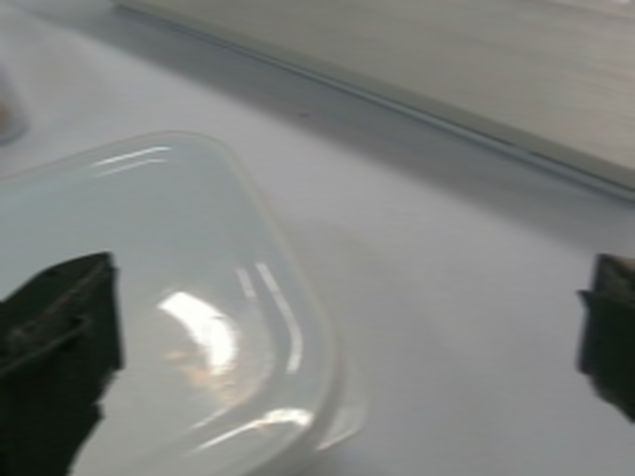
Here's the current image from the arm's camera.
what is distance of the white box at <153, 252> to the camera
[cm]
23.2 centimetres
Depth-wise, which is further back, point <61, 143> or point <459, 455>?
point <61, 143>
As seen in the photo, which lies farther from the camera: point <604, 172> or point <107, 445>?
point <604, 172>
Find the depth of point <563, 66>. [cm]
28.2 centimetres
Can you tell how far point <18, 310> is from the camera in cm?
7.0 centimetres
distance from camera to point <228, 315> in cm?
20.6 centimetres
